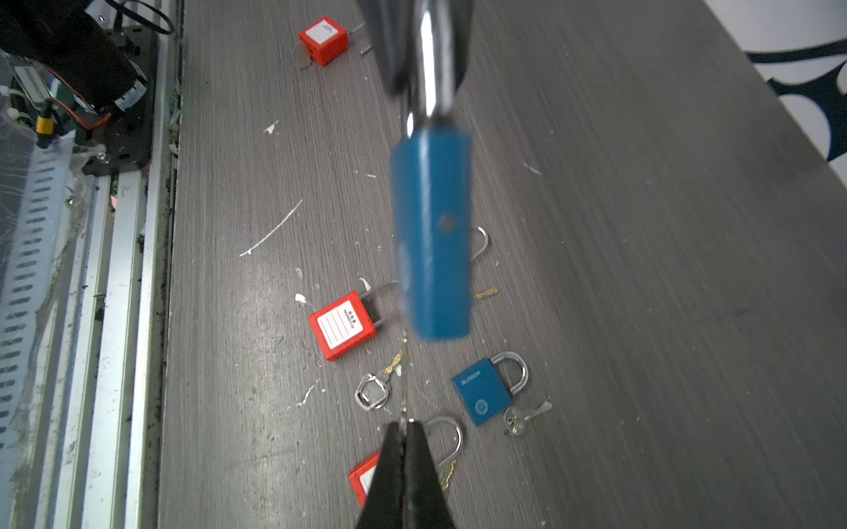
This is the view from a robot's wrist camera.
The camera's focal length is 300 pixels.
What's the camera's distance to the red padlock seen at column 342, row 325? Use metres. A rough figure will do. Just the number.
0.24

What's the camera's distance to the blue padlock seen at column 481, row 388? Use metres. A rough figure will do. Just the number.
0.24

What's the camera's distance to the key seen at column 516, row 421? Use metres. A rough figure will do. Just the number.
0.24

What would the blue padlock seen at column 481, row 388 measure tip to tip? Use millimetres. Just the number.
63

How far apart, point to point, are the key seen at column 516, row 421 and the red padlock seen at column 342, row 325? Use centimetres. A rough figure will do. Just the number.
16

